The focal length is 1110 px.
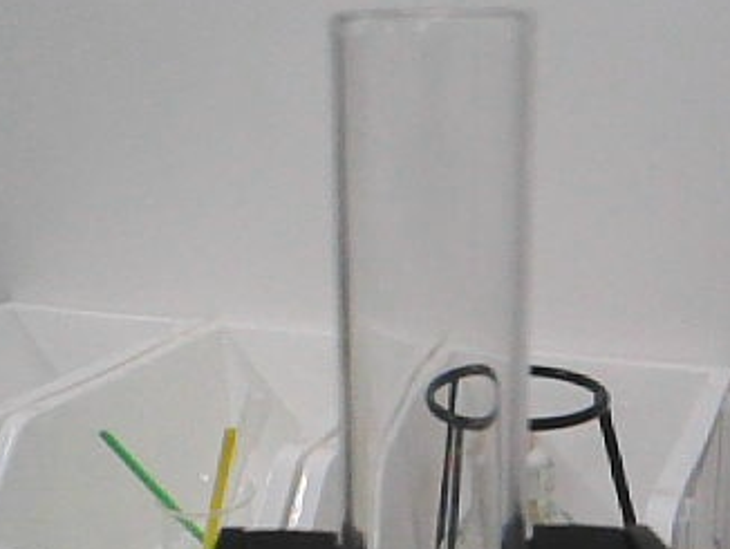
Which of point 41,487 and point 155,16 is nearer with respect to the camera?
point 41,487

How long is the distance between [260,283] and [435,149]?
0.587m

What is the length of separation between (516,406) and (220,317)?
608 millimetres

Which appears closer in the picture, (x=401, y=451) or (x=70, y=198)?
(x=401, y=451)

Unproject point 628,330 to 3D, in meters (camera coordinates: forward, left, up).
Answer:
(0.597, -0.143, -0.031)

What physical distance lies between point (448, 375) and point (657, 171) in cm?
49.1

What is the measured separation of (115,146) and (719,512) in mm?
420

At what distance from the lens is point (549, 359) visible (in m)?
0.610

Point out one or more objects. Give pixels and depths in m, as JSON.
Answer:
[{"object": "tube", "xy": [431, 256], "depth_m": 0.105}]

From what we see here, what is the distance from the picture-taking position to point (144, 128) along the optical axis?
0.697 meters

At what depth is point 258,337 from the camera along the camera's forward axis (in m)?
0.683

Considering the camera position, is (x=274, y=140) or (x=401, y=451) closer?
(x=401, y=451)

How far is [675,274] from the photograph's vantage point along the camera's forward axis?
0.580 metres

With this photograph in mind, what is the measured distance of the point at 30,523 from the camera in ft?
1.759

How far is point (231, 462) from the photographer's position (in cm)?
51.7

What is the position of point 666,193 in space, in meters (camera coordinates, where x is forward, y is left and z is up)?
(0.574, -0.157, 0.042)

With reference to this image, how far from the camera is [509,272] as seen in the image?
0.106m

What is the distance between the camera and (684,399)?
0.574m
